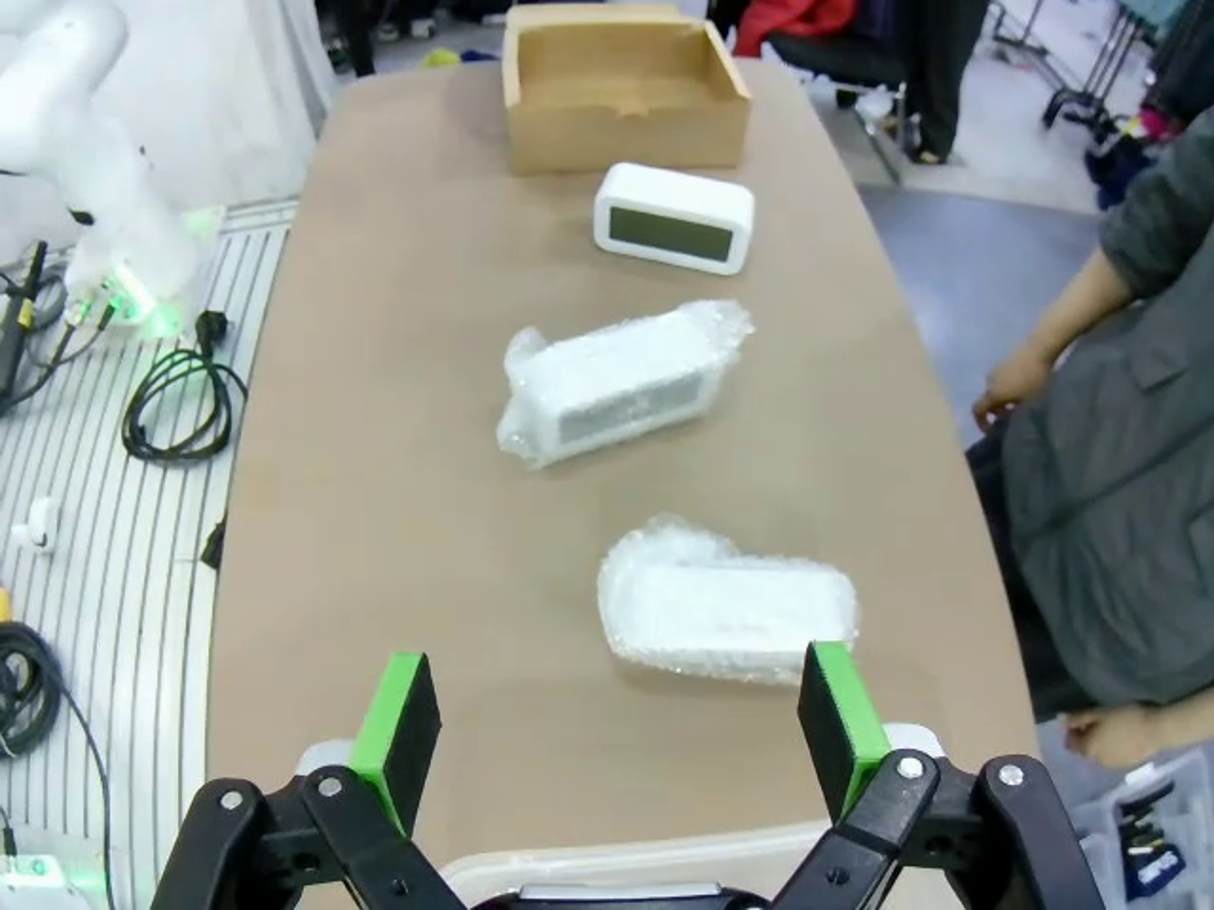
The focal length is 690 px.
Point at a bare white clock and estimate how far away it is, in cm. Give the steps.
Position in the image: (674, 217)
Edge pixels: (594, 200), (751, 234)
Apparent span = sqrt((751 - 594)^2 + (234 - 200)^2) = 161 px
Physical span: about 13.8 cm
Depth = focal length * physical span / apparent span = 690 * 13.8 / 161 = 59.1 cm
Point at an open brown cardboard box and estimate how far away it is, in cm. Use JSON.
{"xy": [625, 86], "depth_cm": 75.1}
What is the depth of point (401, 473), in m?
0.505
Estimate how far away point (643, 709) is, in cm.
42.9
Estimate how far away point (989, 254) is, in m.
1.996
